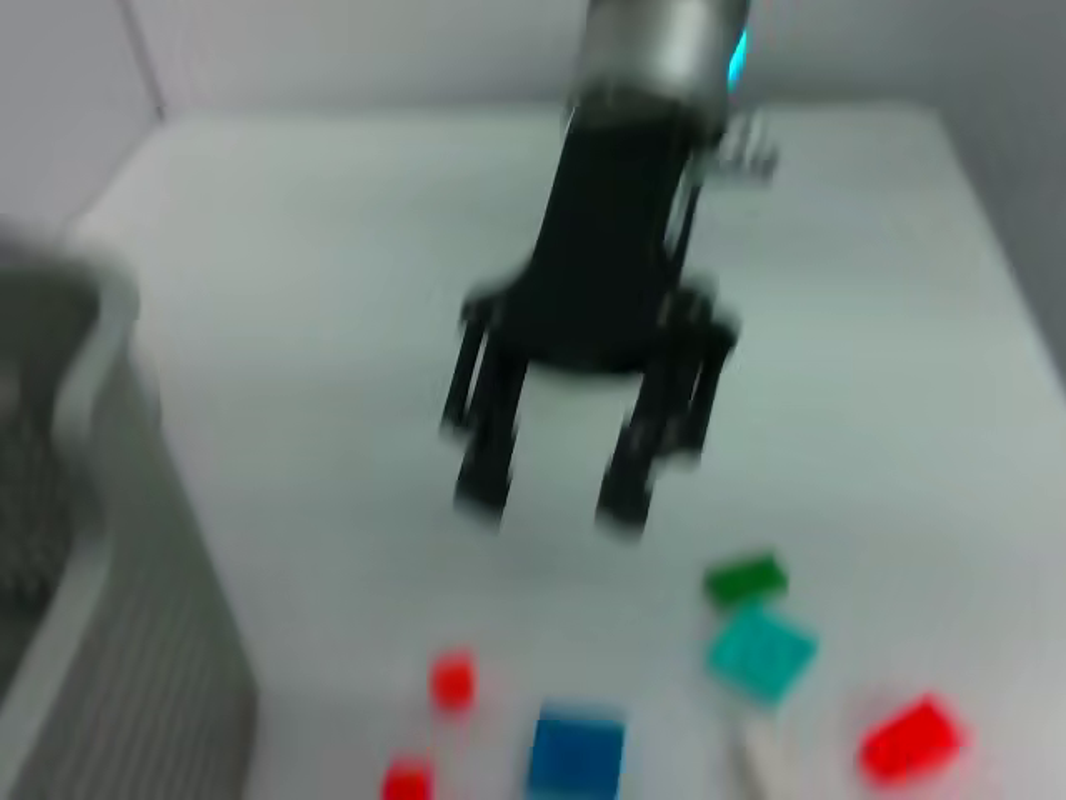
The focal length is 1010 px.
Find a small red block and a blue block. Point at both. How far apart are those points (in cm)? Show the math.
Small red block: at (453, 674), depth ≈ 38.4 cm
Blue block: at (575, 759), depth ≈ 35.9 cm
Offset across the image ≈ 5.0 cm
Depth offset = 38.4 - 35.9 = 2.5 cm
Total distance = √(offset across the image² + depth offset²) = √(5.0² + 2.5²) = 5.6 cm
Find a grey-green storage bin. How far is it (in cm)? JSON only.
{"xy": [127, 687], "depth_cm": 27.1}
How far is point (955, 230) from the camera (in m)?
0.63
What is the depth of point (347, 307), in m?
0.60
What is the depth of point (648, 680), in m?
0.39
